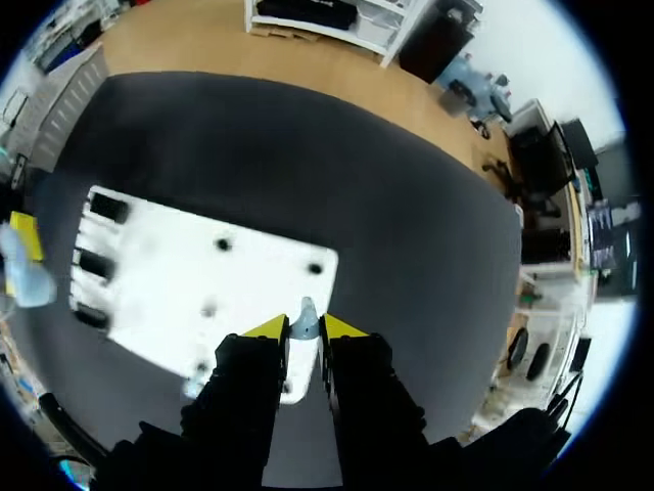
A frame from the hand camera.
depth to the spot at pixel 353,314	20 centimetres.
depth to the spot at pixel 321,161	21 centimetres.
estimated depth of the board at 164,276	17 centimetres.
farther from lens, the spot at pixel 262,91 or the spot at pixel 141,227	The spot at pixel 262,91.
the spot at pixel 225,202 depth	19 centimetres.
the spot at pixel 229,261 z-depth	18 centimetres.
